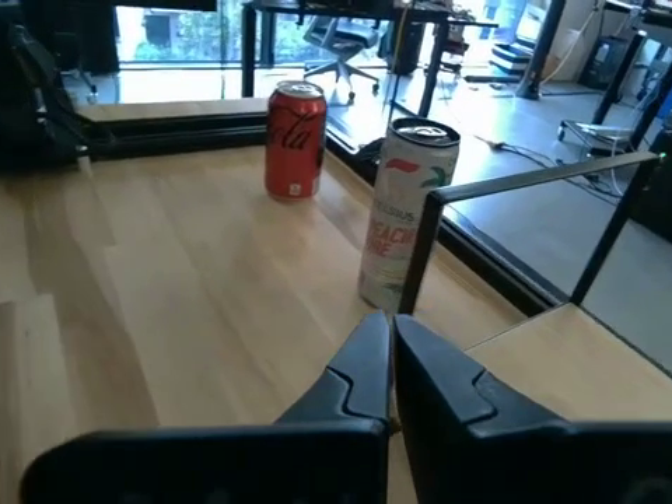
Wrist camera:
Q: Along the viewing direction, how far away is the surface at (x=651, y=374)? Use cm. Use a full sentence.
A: The depth of the surface at (x=651, y=374) is 31.3cm.
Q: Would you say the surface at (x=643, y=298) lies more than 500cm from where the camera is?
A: No
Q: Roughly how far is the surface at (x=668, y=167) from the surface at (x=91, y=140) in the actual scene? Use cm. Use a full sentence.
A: Taking depth into account, the surface at (x=668, y=167) and the surface at (x=91, y=140) are 279.3cm apart.
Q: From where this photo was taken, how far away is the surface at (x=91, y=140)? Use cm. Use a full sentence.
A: The camera is separated from the surface at (x=91, y=140) by 53.9cm.
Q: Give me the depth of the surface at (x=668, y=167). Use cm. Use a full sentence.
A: The distance from the camera to the surface at (x=668, y=167) is 236.7cm.
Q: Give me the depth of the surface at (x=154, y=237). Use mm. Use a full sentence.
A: The distance between the lens and the surface at (x=154, y=237) is 443mm.
